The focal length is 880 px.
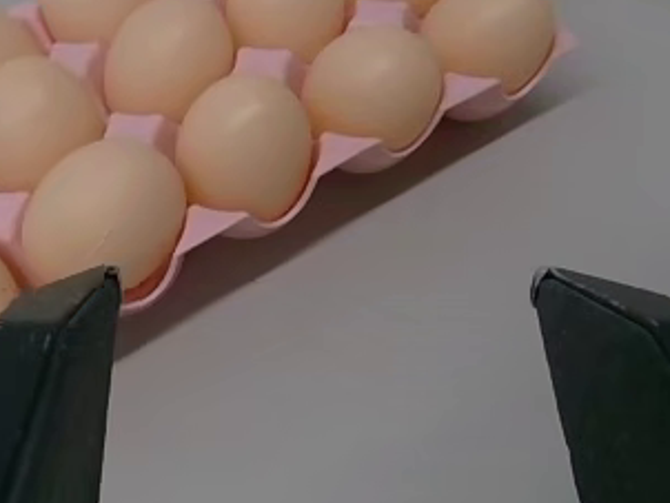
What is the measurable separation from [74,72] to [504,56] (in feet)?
0.435

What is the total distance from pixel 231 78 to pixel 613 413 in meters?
0.182

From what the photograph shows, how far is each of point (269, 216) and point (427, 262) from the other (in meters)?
0.050

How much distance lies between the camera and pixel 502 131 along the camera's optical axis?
29.4cm

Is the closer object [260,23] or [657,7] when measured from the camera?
[260,23]

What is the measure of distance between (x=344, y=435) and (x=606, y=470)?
143 millimetres

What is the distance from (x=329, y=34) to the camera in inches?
11.17

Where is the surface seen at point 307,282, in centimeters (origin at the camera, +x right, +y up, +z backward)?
(-0.9, -0.9, -26.1)

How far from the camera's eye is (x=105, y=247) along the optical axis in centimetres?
22.3

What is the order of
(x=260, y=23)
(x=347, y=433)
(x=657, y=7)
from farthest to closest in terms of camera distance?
(x=657, y=7), (x=260, y=23), (x=347, y=433)

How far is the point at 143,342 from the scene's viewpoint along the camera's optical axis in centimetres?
25.2

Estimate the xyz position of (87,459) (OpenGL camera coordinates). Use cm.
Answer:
(-2.3, -2.0, -8.1)

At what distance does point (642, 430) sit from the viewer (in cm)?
8.1

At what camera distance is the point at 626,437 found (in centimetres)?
8.4

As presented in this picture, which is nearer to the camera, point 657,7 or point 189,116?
point 189,116

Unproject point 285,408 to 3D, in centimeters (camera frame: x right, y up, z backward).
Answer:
(-1.4, -4.2, -23.4)

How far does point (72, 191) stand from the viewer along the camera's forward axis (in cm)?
22.3

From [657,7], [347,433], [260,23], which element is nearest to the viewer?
[347,433]

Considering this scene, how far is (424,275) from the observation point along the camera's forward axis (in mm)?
259

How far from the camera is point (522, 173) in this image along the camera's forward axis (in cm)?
28.2

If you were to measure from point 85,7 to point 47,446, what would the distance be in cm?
24.9

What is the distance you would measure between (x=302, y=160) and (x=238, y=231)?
27 mm
